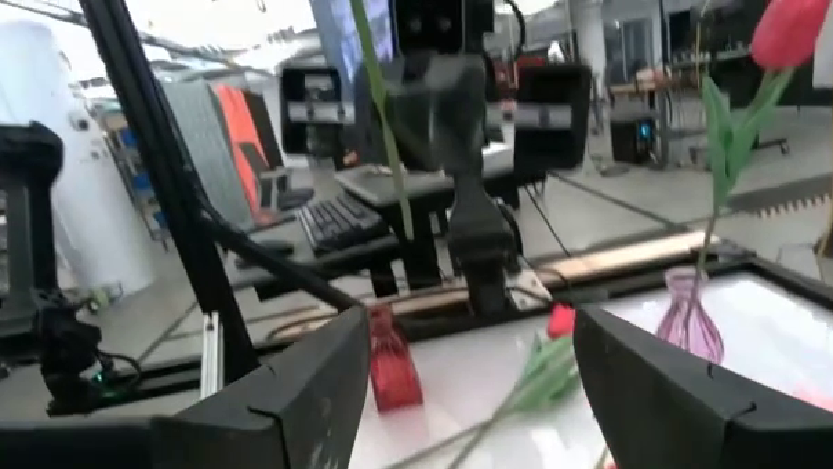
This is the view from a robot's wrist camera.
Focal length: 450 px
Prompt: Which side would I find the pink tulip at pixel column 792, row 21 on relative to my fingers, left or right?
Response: right

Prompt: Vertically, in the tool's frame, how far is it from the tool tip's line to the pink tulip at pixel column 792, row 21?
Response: 9.2 cm up

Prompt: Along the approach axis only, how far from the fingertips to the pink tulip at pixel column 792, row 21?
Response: 20.8 cm

